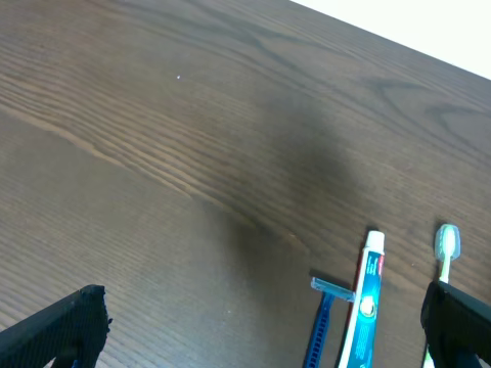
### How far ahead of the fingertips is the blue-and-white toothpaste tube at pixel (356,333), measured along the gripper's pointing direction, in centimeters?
14.3 cm

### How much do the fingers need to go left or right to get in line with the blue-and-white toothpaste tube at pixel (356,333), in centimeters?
9.1 cm right

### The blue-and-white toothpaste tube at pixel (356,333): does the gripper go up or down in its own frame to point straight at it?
down

